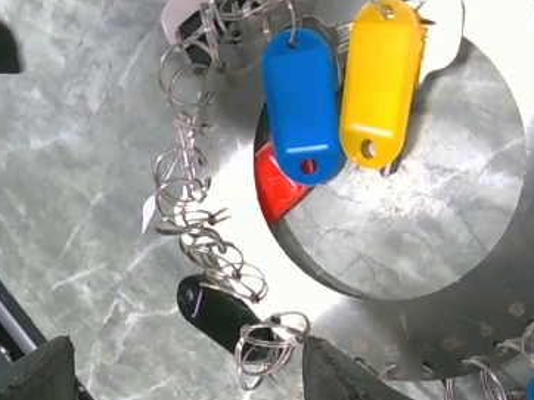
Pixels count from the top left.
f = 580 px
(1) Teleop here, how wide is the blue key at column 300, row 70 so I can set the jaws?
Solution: approximately 2.2 cm
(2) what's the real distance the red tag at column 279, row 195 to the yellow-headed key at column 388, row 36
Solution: approximately 6.3 cm
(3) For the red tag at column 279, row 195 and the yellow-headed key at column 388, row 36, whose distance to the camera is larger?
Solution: the red tag
